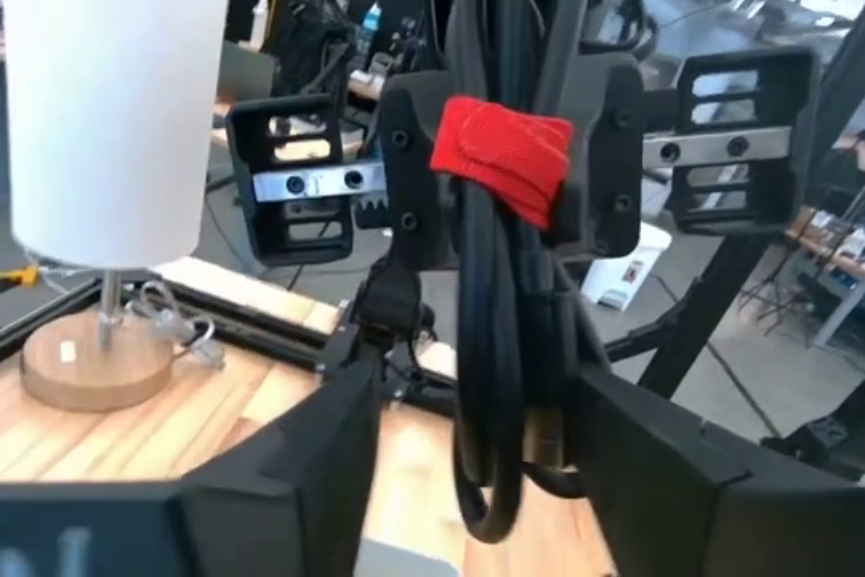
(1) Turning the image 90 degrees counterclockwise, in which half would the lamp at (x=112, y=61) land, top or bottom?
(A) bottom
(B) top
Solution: (A)
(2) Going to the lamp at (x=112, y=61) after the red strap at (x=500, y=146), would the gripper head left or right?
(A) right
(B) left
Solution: (B)
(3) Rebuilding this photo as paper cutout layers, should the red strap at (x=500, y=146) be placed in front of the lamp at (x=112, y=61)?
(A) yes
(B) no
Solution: (A)
